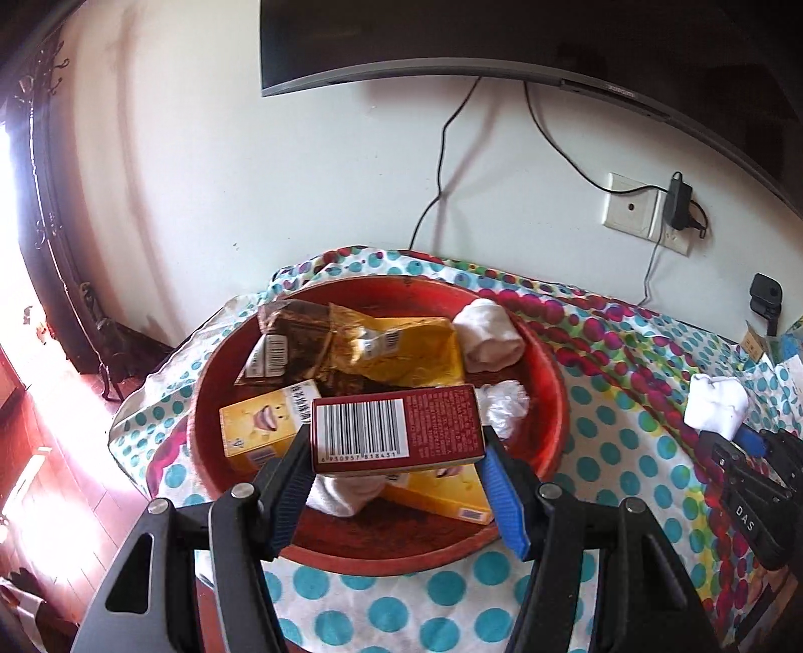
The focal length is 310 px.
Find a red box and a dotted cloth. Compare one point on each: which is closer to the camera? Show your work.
Red box: at (422, 427), depth ≈ 10.1 cm
Dotted cloth: at (628, 361), depth ≈ 29.2 cm
Compare the depths: 10.1 < 29.2
Answer: red box
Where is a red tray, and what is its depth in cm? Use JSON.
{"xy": [389, 540], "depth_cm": 17.7}
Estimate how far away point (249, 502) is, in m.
0.065
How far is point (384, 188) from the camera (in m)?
0.462
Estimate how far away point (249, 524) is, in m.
0.060
